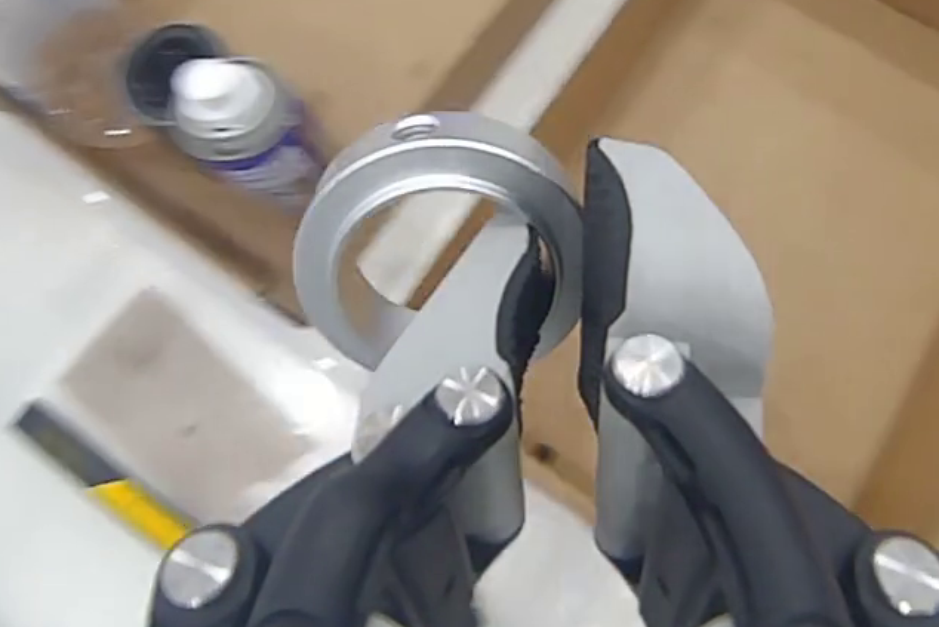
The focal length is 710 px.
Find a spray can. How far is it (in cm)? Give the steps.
Pixel: (239, 125)
Opposite edges: (221, 176), (272, 73)
Apparent size = √((272 - 221)² + (176 - 73)²) = 115 px
True size ≈ 4.4 cm
Distance from the camera = focal length × true size / apparent size = 710 × 4.4 / 115 = 27.2 cm
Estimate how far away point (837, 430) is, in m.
0.323
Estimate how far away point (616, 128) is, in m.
0.367
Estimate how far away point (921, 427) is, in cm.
30.1
